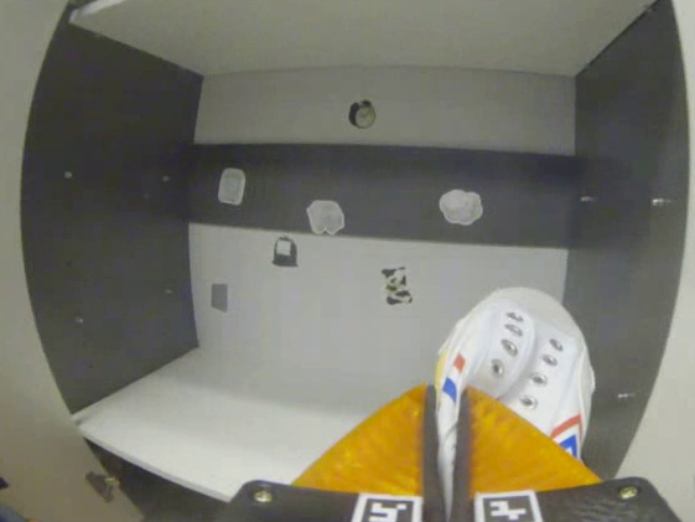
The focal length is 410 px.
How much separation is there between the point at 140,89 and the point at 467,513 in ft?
1.633

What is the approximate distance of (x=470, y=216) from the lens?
1.432ft

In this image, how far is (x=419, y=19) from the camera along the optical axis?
0.928 ft

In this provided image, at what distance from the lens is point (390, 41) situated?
1.118ft

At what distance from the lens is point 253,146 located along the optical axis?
466 mm

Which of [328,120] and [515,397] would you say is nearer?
[515,397]

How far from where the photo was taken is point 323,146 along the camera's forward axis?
44.9 centimetres

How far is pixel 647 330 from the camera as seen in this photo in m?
0.188

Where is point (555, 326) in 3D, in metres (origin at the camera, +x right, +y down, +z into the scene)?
(0.085, 0.034, 0.149)

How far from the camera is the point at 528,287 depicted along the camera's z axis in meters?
0.440

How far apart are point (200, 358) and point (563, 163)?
22.57 inches

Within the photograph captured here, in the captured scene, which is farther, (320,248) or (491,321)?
(320,248)

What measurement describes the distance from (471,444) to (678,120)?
0.210 meters

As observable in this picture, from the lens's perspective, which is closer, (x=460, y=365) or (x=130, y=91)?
(x=460, y=365)

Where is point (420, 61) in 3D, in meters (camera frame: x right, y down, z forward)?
(0.072, -0.253, 0.390)

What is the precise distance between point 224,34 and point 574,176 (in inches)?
16.82

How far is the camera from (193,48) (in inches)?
14.93

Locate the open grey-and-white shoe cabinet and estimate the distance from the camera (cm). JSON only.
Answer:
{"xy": [378, 0], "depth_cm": 25.6}
